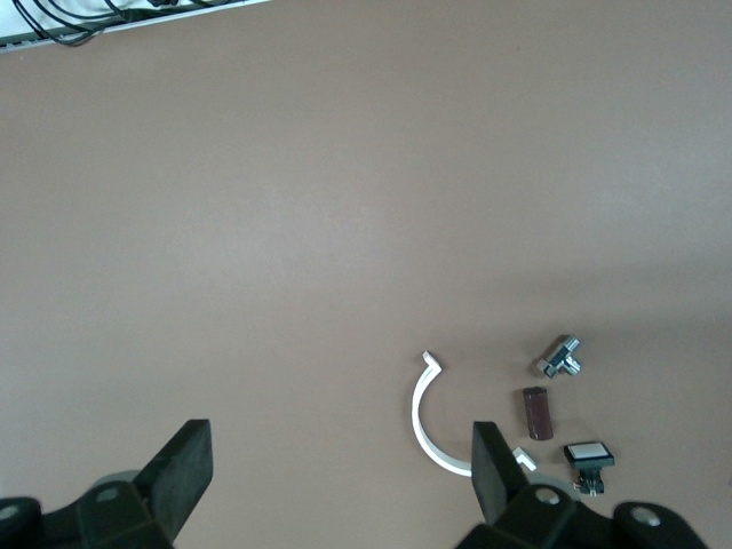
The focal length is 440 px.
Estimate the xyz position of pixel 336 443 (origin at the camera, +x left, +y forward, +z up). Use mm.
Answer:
(45, 610, -226)

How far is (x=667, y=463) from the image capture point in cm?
56.1

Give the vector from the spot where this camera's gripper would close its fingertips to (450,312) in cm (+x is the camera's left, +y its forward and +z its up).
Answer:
(-11.6, 41.7, 1.9)

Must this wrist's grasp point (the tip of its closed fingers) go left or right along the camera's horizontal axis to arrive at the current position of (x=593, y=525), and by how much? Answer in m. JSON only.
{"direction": "right", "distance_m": 0.062}

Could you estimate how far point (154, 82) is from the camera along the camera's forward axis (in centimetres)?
60.9

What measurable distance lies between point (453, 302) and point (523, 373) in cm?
12.9

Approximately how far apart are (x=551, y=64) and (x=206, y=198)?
482mm

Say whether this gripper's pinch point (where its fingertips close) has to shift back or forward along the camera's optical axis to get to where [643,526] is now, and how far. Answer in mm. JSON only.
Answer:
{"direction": "back", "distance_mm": 71}

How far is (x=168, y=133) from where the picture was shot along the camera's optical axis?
2.003ft

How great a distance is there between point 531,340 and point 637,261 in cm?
16.3

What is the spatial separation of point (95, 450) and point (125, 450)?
0.05m

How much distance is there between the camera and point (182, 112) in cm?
60.6

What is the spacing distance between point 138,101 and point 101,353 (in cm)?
36.5

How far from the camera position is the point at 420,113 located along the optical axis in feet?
1.87

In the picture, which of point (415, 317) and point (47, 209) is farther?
point (47, 209)

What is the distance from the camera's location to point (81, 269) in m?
0.64

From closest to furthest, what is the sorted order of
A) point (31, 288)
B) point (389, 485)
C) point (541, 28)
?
point (541, 28)
point (389, 485)
point (31, 288)

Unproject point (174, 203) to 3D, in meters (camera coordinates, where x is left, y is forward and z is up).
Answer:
(0.272, 0.615, 0.107)

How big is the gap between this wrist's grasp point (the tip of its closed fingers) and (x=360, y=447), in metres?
0.47

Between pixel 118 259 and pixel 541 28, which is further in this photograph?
pixel 118 259

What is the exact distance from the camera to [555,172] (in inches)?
21.88

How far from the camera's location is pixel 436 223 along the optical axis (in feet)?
1.89

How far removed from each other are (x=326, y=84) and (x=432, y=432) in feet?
1.59

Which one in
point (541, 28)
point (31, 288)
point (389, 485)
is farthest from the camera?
point (31, 288)

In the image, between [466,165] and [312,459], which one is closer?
[466,165]

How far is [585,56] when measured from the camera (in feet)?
1.78

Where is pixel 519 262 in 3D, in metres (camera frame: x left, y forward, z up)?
(-0.192, 0.567, 0.022)
